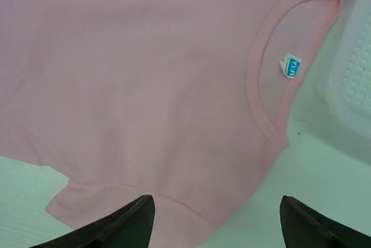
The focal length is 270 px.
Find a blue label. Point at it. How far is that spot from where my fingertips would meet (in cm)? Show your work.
Where the fingertips would meet: pixel (216, 200), depth ≈ 14.9 cm
Blue label: pixel (293, 66), depth ≈ 31.2 cm
Forward = object depth - fingertip depth = 31.2 - 14.9 = 16.3 cm
Right of the fingertips ≈ 9.0 cm
Down from the fingertips ≈ -13.3 cm
Straight-line distance = sqrt(forward^2 + right^2 + down^2) = sqrt(16.3^2 + 9.0^2 + (-13.3)^2) = 22.9 cm
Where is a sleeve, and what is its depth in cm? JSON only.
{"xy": [103, 198], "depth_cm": 31.0}
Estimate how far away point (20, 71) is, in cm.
27.2
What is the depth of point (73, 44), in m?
0.275
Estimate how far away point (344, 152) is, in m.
0.344
